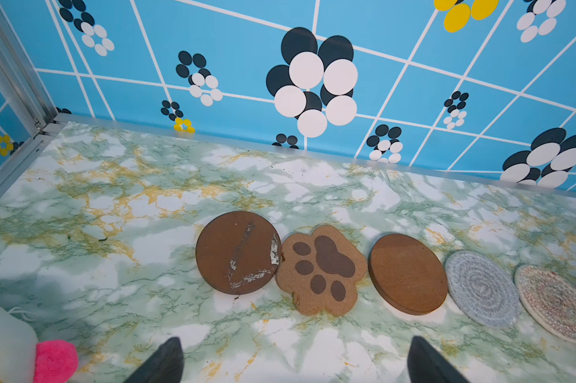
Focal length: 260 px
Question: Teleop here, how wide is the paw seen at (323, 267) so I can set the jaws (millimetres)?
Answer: Around 108 mm, I'd say.

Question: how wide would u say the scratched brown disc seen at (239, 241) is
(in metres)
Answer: 0.112 m

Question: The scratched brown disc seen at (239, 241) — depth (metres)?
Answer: 0.360 m.

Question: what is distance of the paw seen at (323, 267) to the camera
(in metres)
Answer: 0.360 m or so.

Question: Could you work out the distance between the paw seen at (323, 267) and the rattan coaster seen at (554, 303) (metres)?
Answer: It comes to 0.338 m.

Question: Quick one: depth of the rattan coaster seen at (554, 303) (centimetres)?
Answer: The depth is 37.9 cm.

